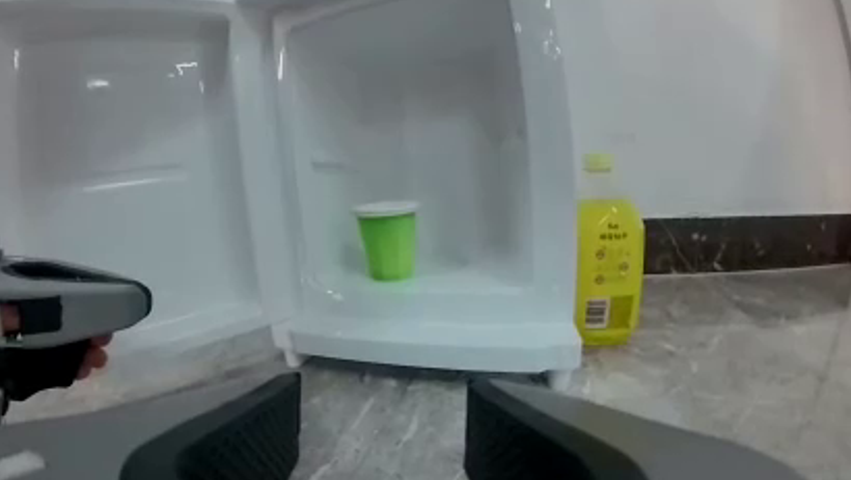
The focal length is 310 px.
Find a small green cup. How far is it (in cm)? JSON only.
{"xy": [387, 240], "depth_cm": 32.6}
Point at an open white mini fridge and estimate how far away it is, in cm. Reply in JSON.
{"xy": [412, 59], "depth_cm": 39.4}
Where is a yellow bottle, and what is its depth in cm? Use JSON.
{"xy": [609, 271], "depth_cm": 26.5}
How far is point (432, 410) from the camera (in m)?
0.24
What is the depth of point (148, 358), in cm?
26.0
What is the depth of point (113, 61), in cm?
23.0
